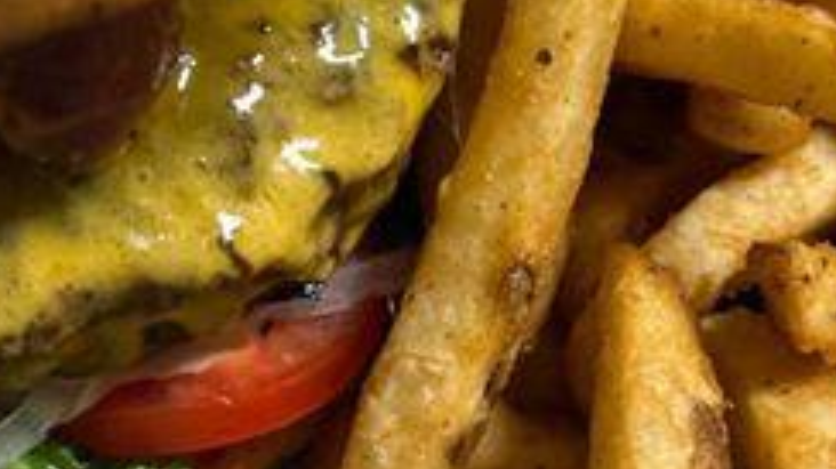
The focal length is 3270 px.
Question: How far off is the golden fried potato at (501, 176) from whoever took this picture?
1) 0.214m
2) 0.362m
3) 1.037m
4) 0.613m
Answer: 2)

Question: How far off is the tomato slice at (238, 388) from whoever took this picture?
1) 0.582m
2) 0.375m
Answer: 2)

